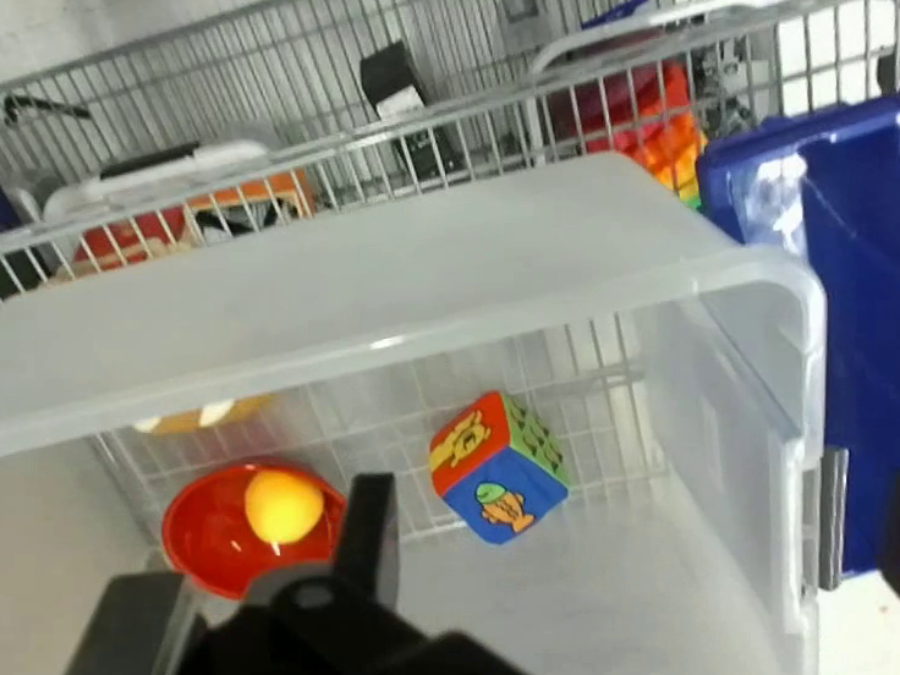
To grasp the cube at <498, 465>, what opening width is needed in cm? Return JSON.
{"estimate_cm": 10.0}
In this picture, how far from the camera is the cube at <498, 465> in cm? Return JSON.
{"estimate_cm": 68.3}
